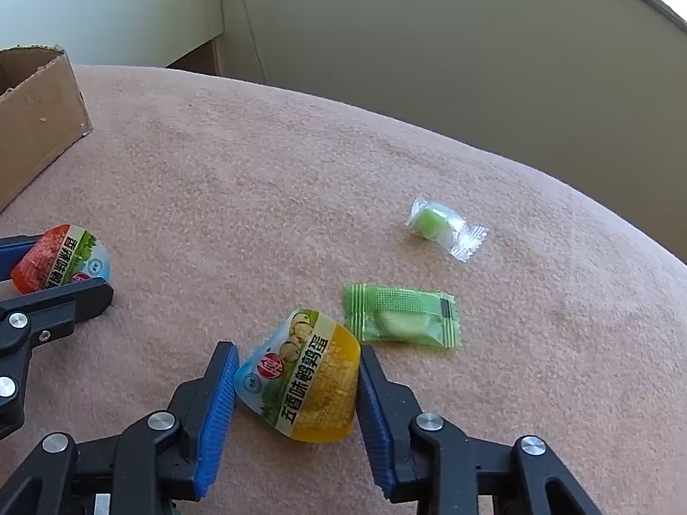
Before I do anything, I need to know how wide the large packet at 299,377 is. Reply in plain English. About 3.6 cm across.
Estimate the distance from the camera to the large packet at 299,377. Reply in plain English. About 10.1 cm.
